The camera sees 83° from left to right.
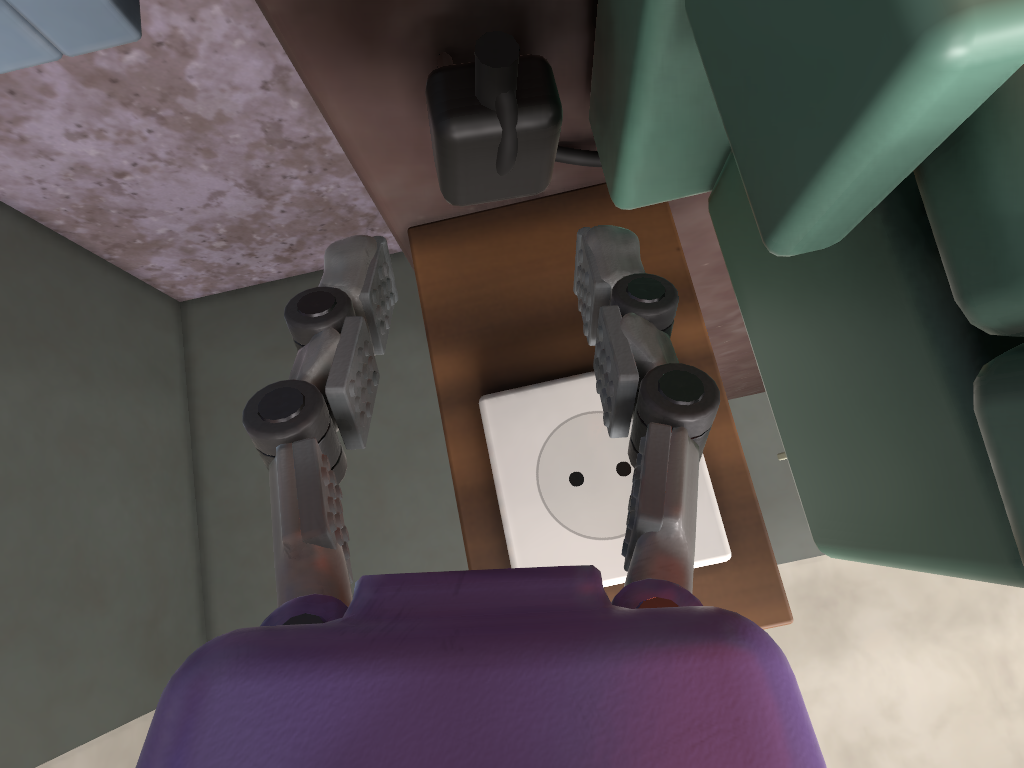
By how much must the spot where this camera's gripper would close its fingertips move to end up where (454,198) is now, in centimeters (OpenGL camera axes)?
(-1.2, 3.8, -5.1)

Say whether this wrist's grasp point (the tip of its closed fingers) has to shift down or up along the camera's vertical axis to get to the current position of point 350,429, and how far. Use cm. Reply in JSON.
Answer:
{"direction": "down", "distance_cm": 2.8}

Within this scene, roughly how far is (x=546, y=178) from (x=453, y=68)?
0.136ft

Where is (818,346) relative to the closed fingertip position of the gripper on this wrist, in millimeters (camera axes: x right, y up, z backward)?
(80, -11, -11)

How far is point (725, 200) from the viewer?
0.176m

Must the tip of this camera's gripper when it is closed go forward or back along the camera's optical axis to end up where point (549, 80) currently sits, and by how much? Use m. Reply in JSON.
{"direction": "forward", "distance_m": 0.027}

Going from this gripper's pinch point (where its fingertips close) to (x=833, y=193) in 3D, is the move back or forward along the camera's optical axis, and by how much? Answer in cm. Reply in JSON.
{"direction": "back", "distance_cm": 4.8}

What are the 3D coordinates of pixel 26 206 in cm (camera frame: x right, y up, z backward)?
(-104.3, 38.1, -125.4)

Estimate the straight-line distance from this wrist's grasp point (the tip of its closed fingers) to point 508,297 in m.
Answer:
0.132

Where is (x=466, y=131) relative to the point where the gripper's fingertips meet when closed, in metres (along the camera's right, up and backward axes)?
(-0.006, 0.047, -0.024)

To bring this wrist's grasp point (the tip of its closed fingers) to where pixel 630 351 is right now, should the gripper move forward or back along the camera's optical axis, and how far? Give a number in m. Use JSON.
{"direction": "back", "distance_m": 0.026}

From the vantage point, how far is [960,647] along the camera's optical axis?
4.718 feet

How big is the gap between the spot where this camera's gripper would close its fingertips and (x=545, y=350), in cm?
12.6

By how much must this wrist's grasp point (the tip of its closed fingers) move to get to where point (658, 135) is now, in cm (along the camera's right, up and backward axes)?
(4.6, 4.7, -2.9)

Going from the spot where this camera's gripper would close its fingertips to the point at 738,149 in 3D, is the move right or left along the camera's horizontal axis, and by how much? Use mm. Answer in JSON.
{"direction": "right", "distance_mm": 46}

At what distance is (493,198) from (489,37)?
5.0 centimetres

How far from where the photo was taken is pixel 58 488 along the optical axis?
120.8cm

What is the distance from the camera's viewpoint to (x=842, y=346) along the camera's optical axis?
13.0 centimetres

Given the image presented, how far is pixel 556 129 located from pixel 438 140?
32mm

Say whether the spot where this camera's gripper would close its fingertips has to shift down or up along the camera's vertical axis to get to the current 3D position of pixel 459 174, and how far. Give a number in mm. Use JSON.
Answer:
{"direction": "up", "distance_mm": 41}
